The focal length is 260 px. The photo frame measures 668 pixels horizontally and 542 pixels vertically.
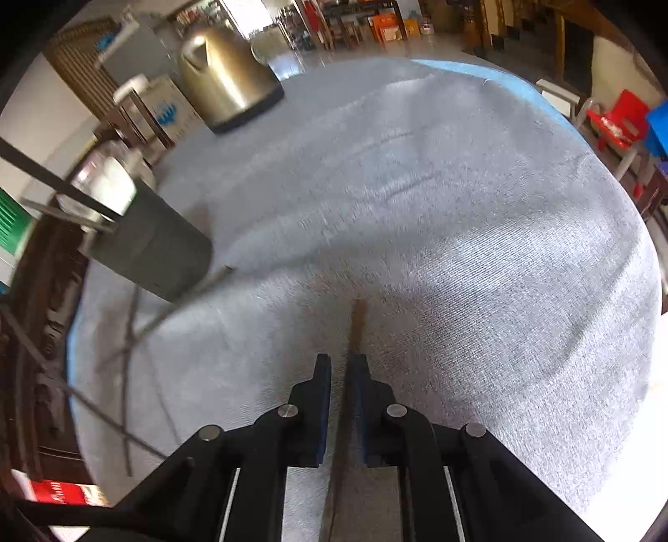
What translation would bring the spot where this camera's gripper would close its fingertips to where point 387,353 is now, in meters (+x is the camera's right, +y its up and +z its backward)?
(0.026, 0.003, -0.011)

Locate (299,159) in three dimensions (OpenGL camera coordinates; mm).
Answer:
(-40, 139, -239)

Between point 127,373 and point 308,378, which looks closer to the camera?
point 308,378

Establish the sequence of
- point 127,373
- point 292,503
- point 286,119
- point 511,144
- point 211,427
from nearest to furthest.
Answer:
point 211,427
point 292,503
point 511,144
point 127,373
point 286,119

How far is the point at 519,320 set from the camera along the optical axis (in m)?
0.122

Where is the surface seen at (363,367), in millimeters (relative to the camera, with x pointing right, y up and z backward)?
(11, -33, -113)

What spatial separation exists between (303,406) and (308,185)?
0.625 ft

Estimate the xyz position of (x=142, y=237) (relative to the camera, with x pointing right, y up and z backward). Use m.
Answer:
(-0.145, 0.042, -0.145)

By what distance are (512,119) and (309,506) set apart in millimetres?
371

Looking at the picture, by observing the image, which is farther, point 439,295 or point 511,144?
point 511,144

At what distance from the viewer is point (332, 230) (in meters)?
0.186

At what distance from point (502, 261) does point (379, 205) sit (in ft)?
0.317

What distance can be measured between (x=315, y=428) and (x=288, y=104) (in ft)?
1.451

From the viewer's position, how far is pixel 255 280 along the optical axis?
18.9cm

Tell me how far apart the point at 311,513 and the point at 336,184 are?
0.802ft

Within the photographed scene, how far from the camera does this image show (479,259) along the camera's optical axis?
0.470ft

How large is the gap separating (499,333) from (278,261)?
0.159m

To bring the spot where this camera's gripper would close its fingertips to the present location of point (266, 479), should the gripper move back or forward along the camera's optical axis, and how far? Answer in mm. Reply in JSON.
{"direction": "back", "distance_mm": 78}

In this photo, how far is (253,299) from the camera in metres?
0.182

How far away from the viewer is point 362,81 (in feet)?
0.975

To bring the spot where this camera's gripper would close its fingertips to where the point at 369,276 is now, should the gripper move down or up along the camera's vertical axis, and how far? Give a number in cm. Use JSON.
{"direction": "up", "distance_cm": 4.8}

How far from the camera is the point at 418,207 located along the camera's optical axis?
0.563 feet

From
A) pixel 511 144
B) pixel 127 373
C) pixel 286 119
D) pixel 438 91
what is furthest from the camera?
pixel 286 119

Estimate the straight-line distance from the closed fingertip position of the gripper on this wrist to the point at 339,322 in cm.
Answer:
3.3

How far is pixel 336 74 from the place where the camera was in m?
0.347

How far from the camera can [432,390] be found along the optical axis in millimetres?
125

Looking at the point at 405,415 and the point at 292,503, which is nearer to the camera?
the point at 405,415
